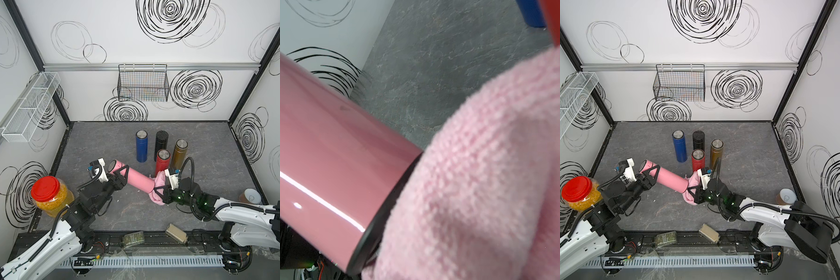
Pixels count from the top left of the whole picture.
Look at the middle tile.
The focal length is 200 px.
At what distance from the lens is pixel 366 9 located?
0.624 metres

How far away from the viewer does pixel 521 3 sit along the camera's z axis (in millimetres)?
212

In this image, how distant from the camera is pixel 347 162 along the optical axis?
0.083 m

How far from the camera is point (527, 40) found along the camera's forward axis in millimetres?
229

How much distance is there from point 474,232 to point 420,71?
34.9 cm

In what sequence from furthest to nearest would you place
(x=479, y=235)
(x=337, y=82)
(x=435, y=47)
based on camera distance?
(x=337, y=82), (x=435, y=47), (x=479, y=235)

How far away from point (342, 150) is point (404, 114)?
0.276 m

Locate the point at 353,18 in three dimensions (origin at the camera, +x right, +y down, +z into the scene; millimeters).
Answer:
(-200, -343, 611)

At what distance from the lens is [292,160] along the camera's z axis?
0.086 m

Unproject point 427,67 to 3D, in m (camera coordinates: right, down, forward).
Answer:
(0.014, -0.122, 0.357)

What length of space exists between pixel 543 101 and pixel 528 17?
0.765 ft

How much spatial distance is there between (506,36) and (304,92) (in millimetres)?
251

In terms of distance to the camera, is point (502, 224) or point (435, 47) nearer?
point (502, 224)

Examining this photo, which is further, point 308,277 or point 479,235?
point 308,277

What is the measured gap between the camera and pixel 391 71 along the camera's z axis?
455 millimetres

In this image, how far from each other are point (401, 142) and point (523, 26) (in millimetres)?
238

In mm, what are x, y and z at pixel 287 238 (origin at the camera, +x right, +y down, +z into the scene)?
(-220, 153, 342)

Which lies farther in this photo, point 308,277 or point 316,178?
point 308,277

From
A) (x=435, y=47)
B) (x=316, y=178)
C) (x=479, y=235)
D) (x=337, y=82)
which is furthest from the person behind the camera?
(x=337, y=82)

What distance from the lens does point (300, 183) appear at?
8.4cm

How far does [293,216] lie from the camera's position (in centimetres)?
8.9

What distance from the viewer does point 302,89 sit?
3.88 inches

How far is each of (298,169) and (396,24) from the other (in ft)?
1.728
